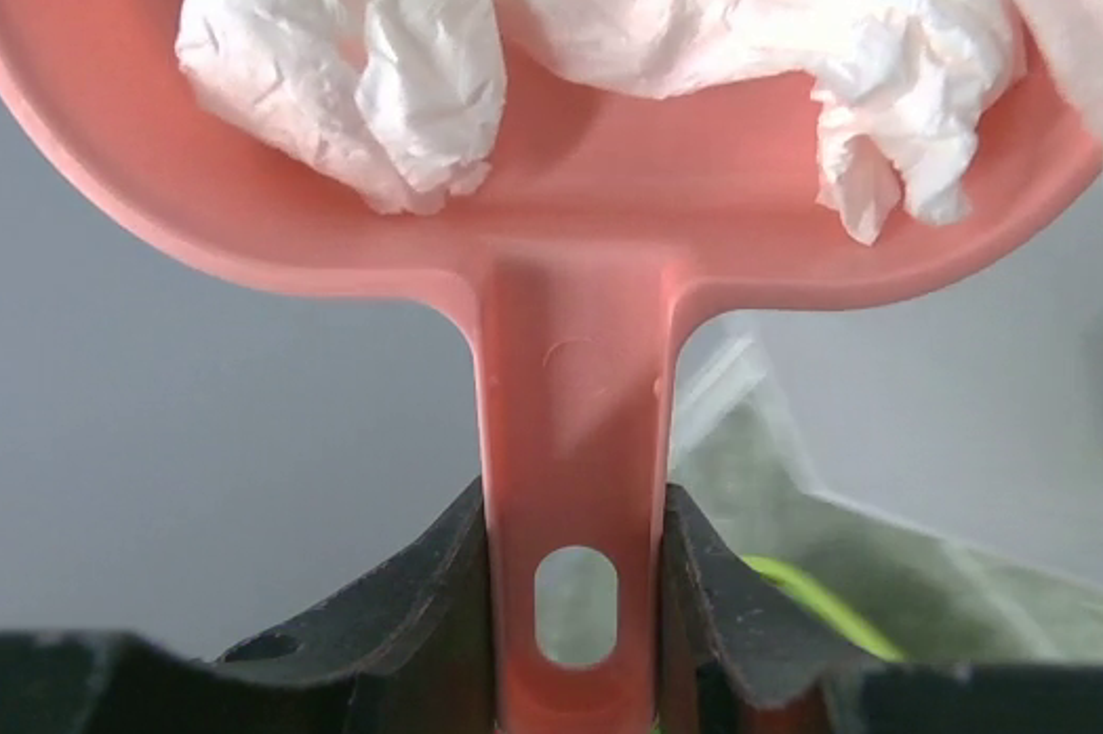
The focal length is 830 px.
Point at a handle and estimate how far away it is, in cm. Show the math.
Pixel: (575, 335)
Endpoints: (487, 514), (661, 503)
Apparent span = √((661 − 487)² + (514 − 503)²) = 174 px
Actual span ≈ 2.5 cm
Distance from the camera = focal length × actual span / apparent span = 830 × 2.5 / 174 = 11.9 cm
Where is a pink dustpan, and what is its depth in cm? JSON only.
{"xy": [628, 223], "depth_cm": 11.6}
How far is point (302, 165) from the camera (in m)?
0.12
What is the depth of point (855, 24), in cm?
11.5
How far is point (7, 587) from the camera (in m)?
0.48
